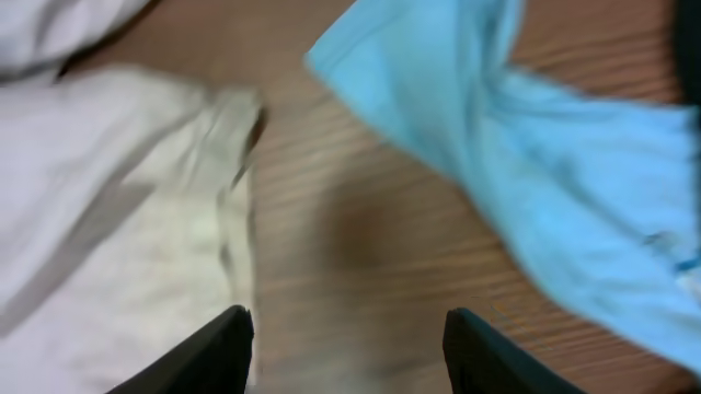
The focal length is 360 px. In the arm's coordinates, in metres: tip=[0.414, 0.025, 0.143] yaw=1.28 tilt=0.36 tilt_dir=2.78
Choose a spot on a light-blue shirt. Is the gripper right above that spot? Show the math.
Light-blue shirt: at (570, 187)
Going straight down, the gripper lands at: (342, 231)
Offset right in the image: about 0.148 m
Offset up in the image: about 0.032 m
Image right, in the arm's axes = (cos(yaw), sin(yaw)) = (cos(1.28), sin(1.28)) = (0.287, 0.958)
Image up, in the arm's axes = (-sin(yaw), cos(yaw)) = (-0.958, 0.287)
Move = offset right * image right + offset up * image up = 0.148 * (0.287, 0.958) + 0.032 * (-0.958, 0.287) = (0.012, 0.151) m
Goal = tip + move = (0.414, 0.025) + (0.012, 0.151) = (0.426, 0.176) m
Distance to move = sqrt(0.012^2 + 0.151^2) = 0.151 m
Lined up (within 0.02 m)? 0.151 >= 0.02, so no
